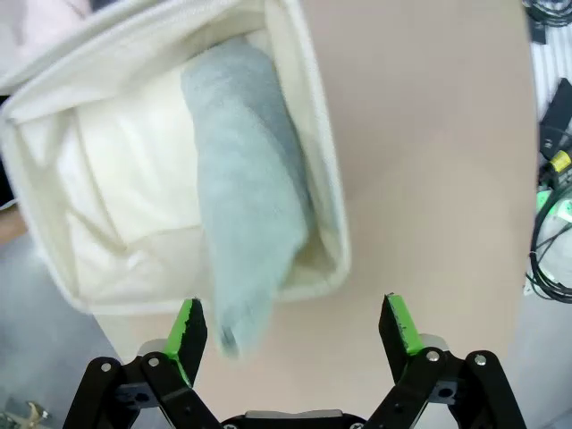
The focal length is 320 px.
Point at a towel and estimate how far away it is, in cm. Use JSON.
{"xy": [256, 218], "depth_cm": 18.9}
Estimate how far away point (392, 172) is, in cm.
33.0
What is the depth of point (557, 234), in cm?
44.9
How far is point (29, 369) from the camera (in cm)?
202.6
